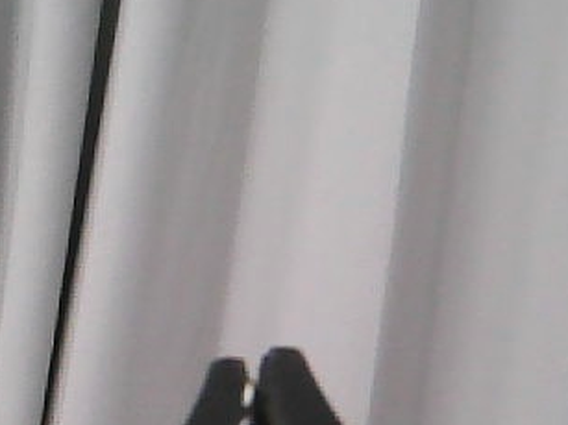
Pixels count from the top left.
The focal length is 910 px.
<question>So how far away from us is the surface at [13, 265] in this picture in mm? Just the number.</question>
<answer>604</answer>
<question>Compare the surface at [67, 39] with the surface at [463, 414]: which one is closer to the camera?</question>
<answer>surface at [67, 39]</answer>
<question>Quick check: how far is the surface at [71, 316] from the surface at [67, 39] in mm? Just the number.</question>
<answer>190</answer>
<question>What's the z-distance of the surface at [23, 148] from the camera in mm? Just the number.</question>
<answer>591</answer>
<question>How far back from the lens is the surface at [456, 80] in mm? Just the number.</question>
<answer>676</answer>
